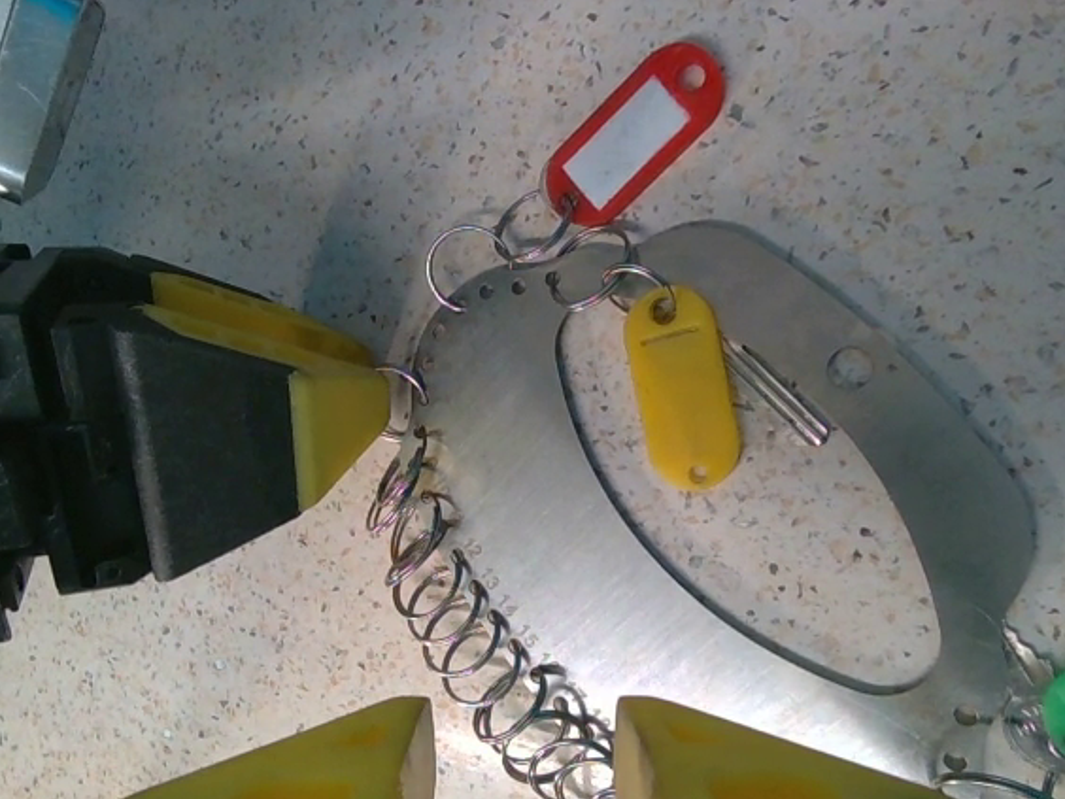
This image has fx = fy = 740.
Input: Let me check the distance from the red-headed key at pixel (671, 97) to the yellow-headed key at pixel (671, 333). (in cm)
Output: Estimated: 5.7 cm.
